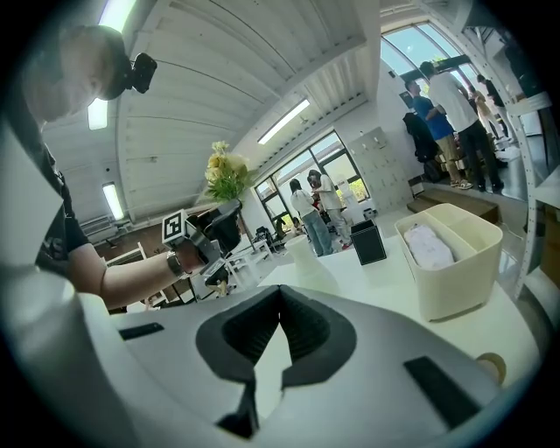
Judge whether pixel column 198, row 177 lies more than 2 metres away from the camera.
yes
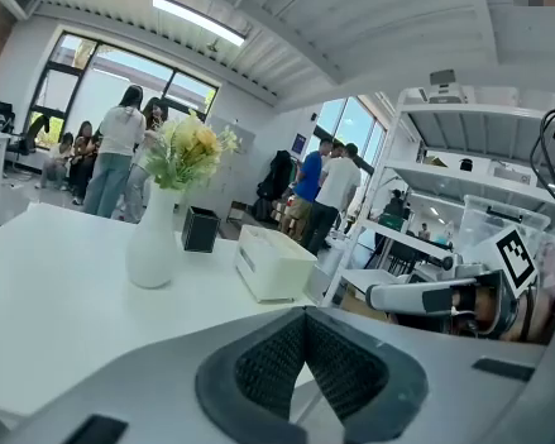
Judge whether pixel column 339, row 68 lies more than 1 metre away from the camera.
yes
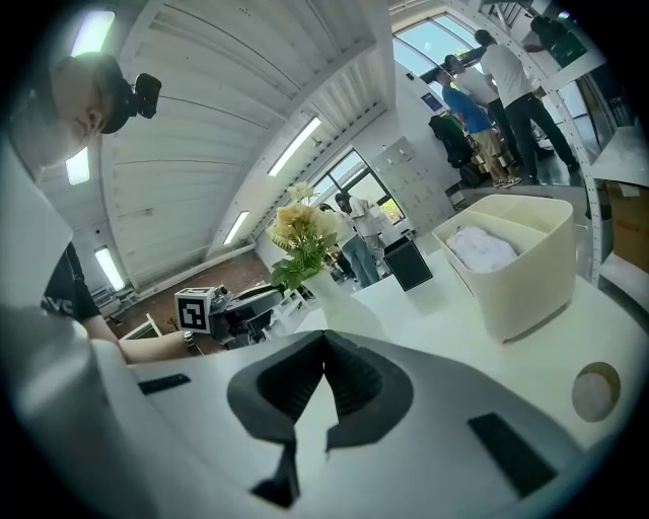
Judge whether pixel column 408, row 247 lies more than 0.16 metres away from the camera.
yes
